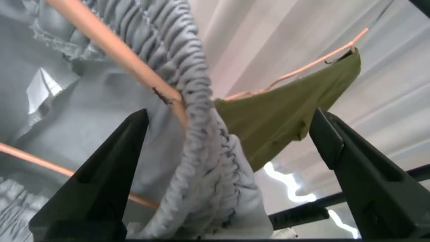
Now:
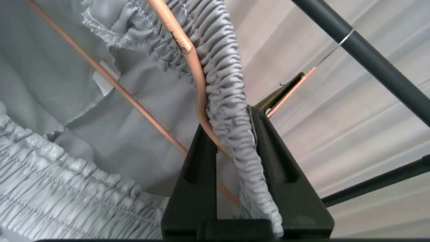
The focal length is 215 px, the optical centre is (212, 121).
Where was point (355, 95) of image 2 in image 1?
[393, 67]
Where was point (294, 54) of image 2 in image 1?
[322, 23]
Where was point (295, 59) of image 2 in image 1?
[324, 29]
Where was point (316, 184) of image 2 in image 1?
hidden
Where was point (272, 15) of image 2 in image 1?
out of view
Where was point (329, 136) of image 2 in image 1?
[360, 113]
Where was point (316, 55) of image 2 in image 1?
[349, 23]
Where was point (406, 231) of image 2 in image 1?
out of view
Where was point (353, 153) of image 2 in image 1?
[387, 132]
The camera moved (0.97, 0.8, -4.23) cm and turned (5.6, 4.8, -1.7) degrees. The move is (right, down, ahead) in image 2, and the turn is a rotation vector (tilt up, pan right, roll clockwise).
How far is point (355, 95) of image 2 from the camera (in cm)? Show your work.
Same point in image 1: (393, 67)
Lens distortion: too large to triangulate
Depth ≈ 92.4 cm
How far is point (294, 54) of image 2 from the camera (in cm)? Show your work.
Same point in image 1: (322, 23)
Lens distortion: small
Without the rotation = (322, 23) rotated by (-5.6, -4.8, 1.7) degrees = (299, 53)
Shift in x = 299 - 294 = 5 px, too small to triangulate
Depth ≈ 93.7 cm
